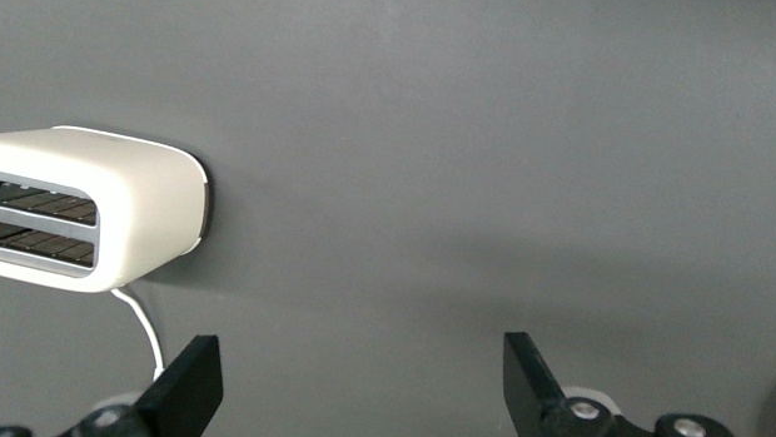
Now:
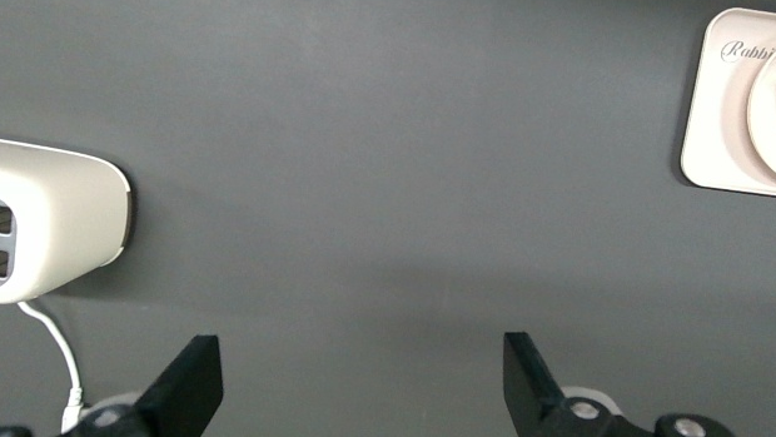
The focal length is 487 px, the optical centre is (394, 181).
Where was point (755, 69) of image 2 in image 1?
out of view
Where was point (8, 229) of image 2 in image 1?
[93, 221]
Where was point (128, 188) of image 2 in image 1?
[205, 179]
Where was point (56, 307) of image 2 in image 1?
[144, 293]
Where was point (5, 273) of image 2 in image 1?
[91, 263]
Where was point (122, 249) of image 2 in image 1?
[199, 240]
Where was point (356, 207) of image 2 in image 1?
[433, 204]
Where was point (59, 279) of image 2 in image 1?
[141, 269]
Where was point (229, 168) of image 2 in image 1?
[304, 161]
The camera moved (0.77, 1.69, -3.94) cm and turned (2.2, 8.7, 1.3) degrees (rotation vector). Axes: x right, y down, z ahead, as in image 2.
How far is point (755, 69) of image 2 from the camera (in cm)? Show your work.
Match in image 1: out of view, so can't triangulate
Depth ≈ 60.3 cm
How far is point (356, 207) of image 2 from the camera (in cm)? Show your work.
Match in image 1: (433, 204)
Lens distortion: small
Without the rotation = (433, 204) rotated by (-2.2, -8.7, -1.3) degrees = (360, 223)
Shift in y = 223 - 207 = 16 px
Pixels from centre = 223 - 181 = 42 px
Depth = (focal length × move down - pixels from centre × move ahead) / shift = (487 × 1.69 - 42 × (-3.94)) / 16 = (823.03 - (-165.48)) / 16 = 988.51 / 16 = 61.8 cm
